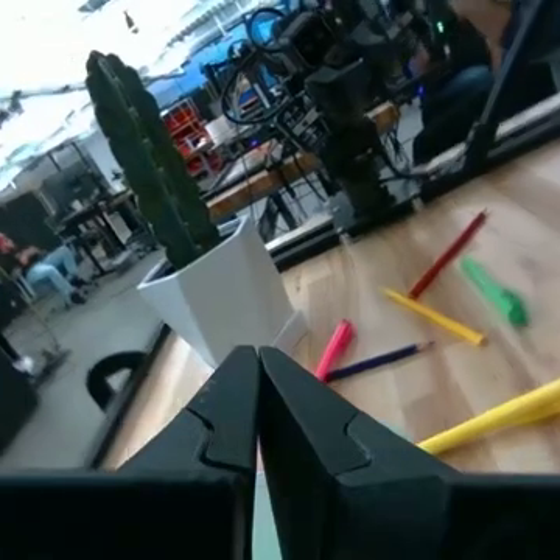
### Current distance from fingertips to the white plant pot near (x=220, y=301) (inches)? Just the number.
16.2

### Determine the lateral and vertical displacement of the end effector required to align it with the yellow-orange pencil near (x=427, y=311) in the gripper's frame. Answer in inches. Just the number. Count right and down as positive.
[7.0, 4.9]

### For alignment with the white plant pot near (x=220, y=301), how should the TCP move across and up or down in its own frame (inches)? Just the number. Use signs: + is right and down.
[-0.4, 5.4]

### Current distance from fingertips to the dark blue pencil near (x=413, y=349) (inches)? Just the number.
13.8

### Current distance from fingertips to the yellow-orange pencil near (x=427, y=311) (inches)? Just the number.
15.4

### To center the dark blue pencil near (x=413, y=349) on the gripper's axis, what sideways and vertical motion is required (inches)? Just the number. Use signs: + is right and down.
[6.0, 5.5]

